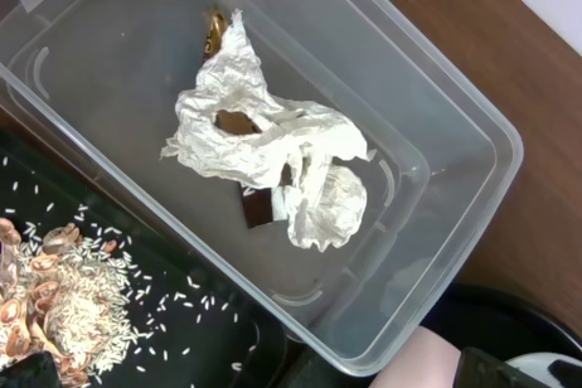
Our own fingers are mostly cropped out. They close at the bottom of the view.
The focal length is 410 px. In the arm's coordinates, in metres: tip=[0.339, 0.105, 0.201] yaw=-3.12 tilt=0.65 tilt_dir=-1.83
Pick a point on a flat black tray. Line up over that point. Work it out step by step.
Flat black tray: at (171, 340)
Spot straight below the gripper: (198, 318)
Offset right in the picture ≈ -0.018 m
Offset up in the picture ≈ -0.016 m
Picture right, in the arm's axes = (cos(yaw), sin(yaw)) = (cos(-3.12), sin(-3.12)) = (-1.000, -0.022)
Picture up, in the arm's axes = (-sin(yaw), cos(yaw)) = (0.022, -1.000)
Move = offset right × picture right + offset up × picture up = -0.018 × (-1.000, -0.022) + (-0.016) × (0.022, -1.000) = (0.018, 0.016) m
New position = tip + move = (0.339, 0.105) + (0.018, 0.016) = (0.357, 0.121) m
Distance to move = √(0.018² + 0.016²) = 0.024 m
Lined up already (within 0.02 m)? 0.024 ≥ 0.02, so no
